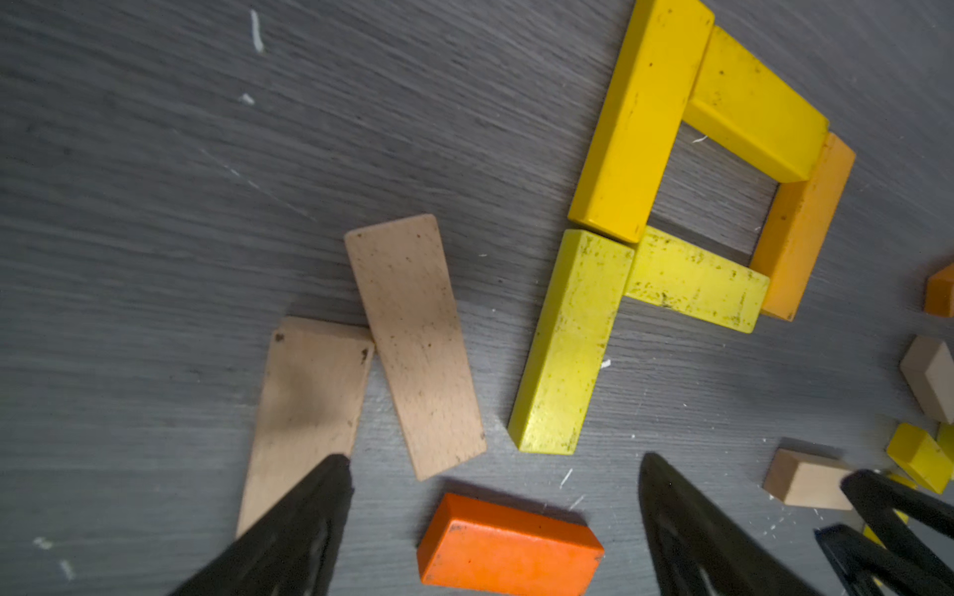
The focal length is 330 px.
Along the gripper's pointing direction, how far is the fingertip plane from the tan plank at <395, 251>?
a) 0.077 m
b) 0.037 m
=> b
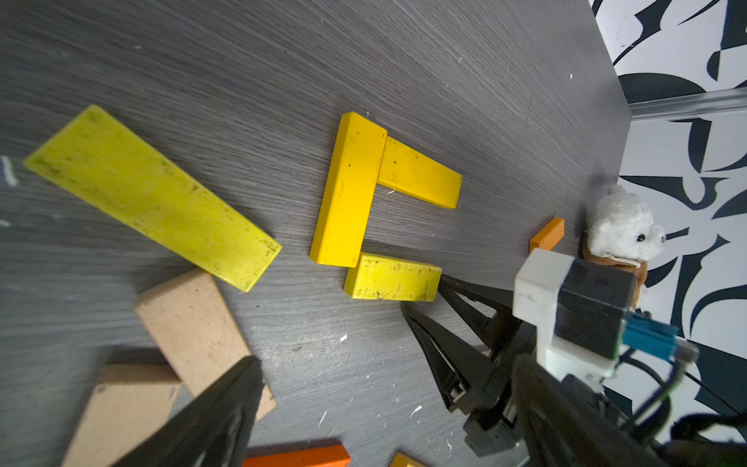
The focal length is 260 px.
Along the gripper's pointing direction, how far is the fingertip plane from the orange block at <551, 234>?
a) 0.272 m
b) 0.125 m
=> a
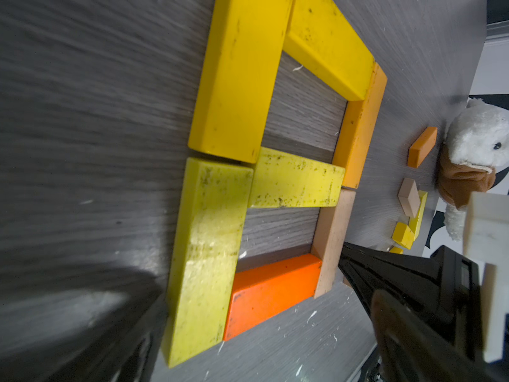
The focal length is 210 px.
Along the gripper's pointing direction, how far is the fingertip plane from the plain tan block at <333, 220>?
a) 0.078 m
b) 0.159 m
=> a
